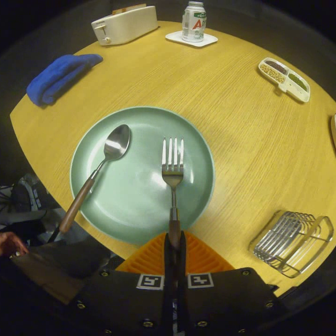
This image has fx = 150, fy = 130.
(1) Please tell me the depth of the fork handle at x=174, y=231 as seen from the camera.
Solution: 122 millimeters
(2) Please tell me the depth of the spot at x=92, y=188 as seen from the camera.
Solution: 196 millimeters
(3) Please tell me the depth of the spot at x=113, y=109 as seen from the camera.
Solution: 235 millimeters
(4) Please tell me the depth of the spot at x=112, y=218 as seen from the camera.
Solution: 185 millimeters
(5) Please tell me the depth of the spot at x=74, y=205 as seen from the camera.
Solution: 160 millimeters
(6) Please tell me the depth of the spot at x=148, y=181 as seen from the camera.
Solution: 194 millimeters
